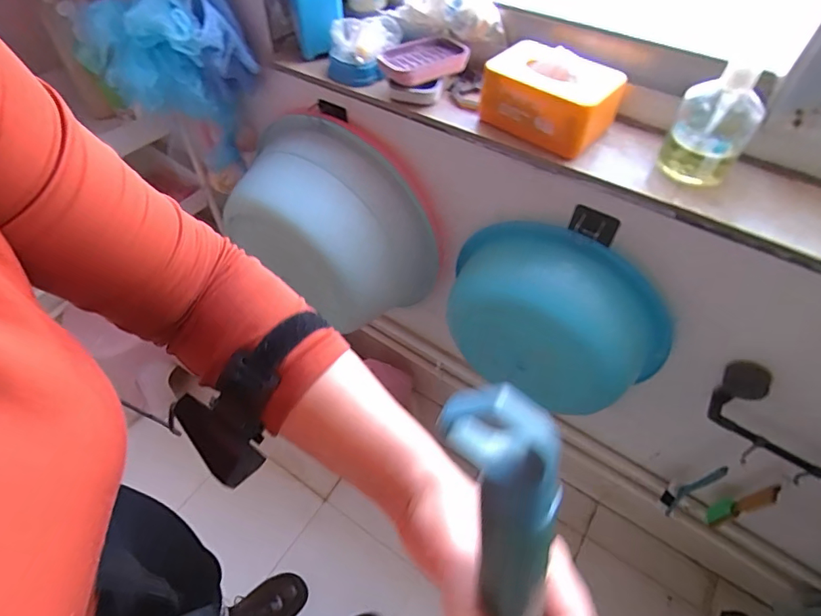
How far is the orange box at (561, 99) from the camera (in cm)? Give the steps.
Edges: (484, 66), (614, 118)
Physical size across the line of sight: about 17.9 cm
Size in pixels = sqrt((614 - 484)^2 + (118 - 66)^2) = 140 px
Focal length: about 460 px
Distance = focal length * physical size / size in pixels = 460 * 17.9 / 140 = 58.8 cm
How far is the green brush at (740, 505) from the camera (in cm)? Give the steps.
Edges: (705, 518), (781, 489)
Physical size across the line of sight: about 13.7 cm
Size in pixels = sqrt((781 - 705)^2 + (518 - 489)^2) = 81 px
Distance = focal length * physical size / size in pixels = 460 * 13.7 / 81 = 77.8 cm
